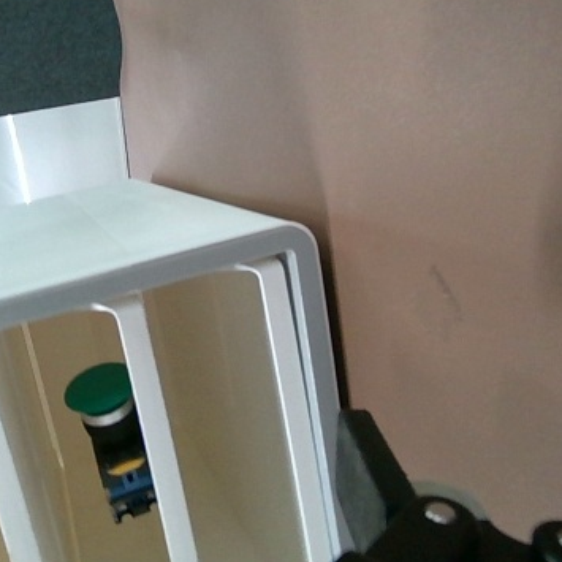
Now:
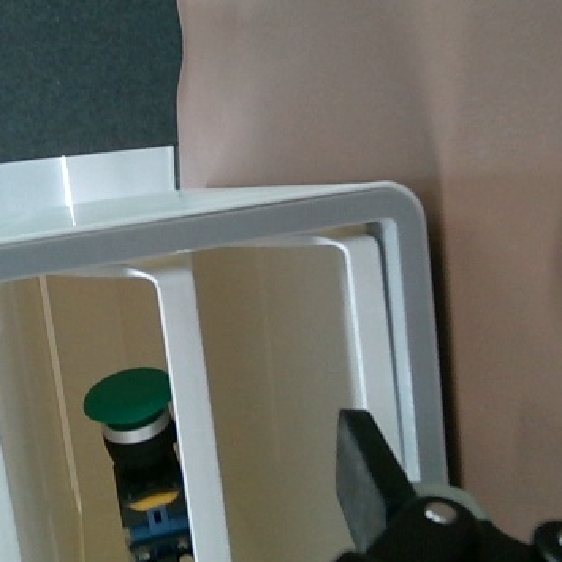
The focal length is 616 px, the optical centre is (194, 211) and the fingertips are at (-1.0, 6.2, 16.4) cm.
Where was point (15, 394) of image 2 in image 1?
[10, 399]
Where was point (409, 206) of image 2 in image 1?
[305, 239]
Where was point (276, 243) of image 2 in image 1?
[206, 272]
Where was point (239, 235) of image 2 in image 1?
[177, 273]
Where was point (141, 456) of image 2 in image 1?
[113, 433]
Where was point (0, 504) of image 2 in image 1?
[10, 481]
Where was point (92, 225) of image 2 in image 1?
[62, 277]
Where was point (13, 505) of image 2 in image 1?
[19, 481]
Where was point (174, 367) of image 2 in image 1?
[133, 374]
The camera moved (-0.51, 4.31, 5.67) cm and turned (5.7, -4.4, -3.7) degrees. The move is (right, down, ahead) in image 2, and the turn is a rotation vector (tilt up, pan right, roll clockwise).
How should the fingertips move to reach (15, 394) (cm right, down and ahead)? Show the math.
Same point in image 1: (10, 399)
Lens distortion: small
Without the rotation = (10, 399) rotated by (-5.7, 4.4, 3.7) degrees = (41, 452)
Shift in y = 452 - 394 = 58 px
Pixels from centre = 452 - 211 = 241 px
Depth = (focal length · move down - pixels from centre · move ahead) / shift = (616 · 4.31 - 241 · 5.67) / 58 = (2654.96 - 1366.47) / 58 = 1288.49 / 58 = 22.2 cm
Right of the camera = (x - centre x) · depth / focal length = (15 - 194) · 22.2 / 616 = -6.5 cm
Down from the camera = (y - centre y) · depth / focal length = (394 - 211) · 22.2 / 616 = 6.6 cm
Offset = (right, down, depth) - fingertips = (-6.5, 6.6, 22.2) - (-1.0, 6.2, 16.4) = (-5.5, 0.4, 5.8) cm
If I closed now, would that point be between the fingertips? no
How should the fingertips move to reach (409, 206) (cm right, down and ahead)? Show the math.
Same point in image 1: (305, 239)
Lens distortion: small
Without the rotation = (305, 239) rotated by (-5.7, 4.4, 3.7) degrees = (352, 311)
Shift in y = 311 - 206 = 105 px
Pixels from centre = 311 - 211 = 100 px
Depth = (focal length · move down - pixels from centre · move ahead) / shift = (616 · 4.31 - 100 · 5.67) / 105 = (2654.96 - 567) / 105 = 2087.96 / 105 = 19.9 cm
Right of the camera = (x - centre x) · depth / focal length = (409 - 194) · 19.9 / 616 = 6.9 cm
Down from the camera = (y - centre y) · depth / focal length = (206 - 211) · 19.9 / 616 = -0.2 cm
Offset = (right, down, depth) - fingertips = (6.9, -0.2, 19.9) - (-1.0, 6.2, 16.4) = (7.9, -6.4, 3.5) cm
If I closed now, would that point be between the fingertips? no
